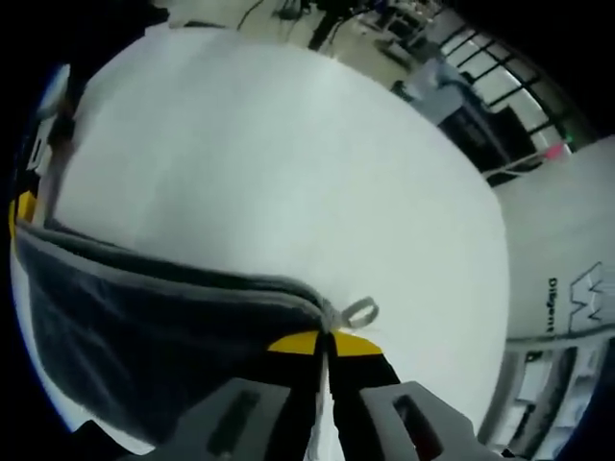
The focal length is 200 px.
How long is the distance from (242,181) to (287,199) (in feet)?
0.15

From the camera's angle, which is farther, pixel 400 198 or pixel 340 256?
pixel 400 198

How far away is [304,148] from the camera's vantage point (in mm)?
205

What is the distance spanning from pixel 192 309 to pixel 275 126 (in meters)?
0.20

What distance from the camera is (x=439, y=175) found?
323 millimetres

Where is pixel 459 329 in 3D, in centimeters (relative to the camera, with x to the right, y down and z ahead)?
(23.8, 15.3, 26.5)

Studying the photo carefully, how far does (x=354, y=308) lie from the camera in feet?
0.60

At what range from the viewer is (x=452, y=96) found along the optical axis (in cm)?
119.3

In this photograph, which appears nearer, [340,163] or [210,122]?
[210,122]

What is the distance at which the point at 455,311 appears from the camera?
26.7 cm

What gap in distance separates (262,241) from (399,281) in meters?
0.16

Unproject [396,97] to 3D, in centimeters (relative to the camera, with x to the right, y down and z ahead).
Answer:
(16.3, -30.8, 33.8)

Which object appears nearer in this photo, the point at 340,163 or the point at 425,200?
the point at 340,163

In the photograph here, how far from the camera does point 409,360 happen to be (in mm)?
207

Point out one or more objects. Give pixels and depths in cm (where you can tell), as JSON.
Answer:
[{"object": "towel", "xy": [144, 327]}, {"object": "table", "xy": [269, 163], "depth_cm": 18.4}]

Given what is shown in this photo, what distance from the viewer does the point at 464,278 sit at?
29.4cm

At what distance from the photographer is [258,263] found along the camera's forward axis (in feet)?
0.53

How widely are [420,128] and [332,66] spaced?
21.5 centimetres
